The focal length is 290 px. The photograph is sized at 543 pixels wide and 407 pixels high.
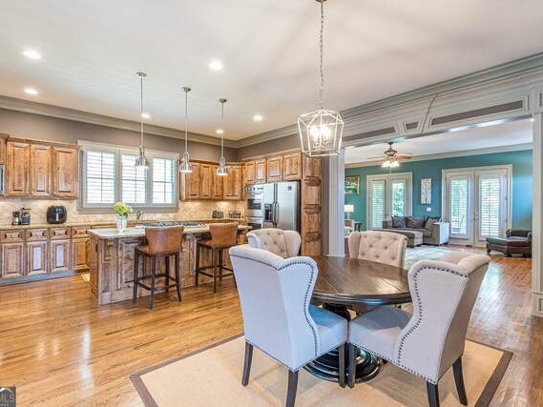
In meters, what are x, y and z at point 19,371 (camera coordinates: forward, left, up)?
(2.17, 1.93, -1.28)

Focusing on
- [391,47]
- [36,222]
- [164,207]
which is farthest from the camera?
[164,207]

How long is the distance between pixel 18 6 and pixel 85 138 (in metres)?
3.21

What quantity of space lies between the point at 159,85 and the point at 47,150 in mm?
2470

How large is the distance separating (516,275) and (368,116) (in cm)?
392

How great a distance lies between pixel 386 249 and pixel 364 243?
25 cm

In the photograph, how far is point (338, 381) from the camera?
2.13 m

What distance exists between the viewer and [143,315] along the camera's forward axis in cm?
327

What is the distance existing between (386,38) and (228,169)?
4679 millimetres

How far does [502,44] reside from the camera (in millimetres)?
3034

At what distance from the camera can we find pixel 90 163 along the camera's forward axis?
5334 mm

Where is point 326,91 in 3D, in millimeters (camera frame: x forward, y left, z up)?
(4248, -789, 1618)

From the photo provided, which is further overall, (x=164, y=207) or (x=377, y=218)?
(x=377, y=218)

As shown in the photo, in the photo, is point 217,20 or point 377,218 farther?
point 377,218

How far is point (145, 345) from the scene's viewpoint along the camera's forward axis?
2624 mm

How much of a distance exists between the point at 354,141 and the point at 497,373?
365 centimetres

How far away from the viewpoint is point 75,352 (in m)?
2.46

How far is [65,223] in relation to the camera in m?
4.97

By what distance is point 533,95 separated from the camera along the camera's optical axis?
133 inches

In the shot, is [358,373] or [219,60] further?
[219,60]

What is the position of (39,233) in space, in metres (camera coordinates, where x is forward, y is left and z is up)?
(4.46, 3.64, -0.46)

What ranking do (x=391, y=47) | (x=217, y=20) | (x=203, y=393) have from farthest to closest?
(x=391, y=47), (x=217, y=20), (x=203, y=393)

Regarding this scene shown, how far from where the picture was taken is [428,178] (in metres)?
9.73
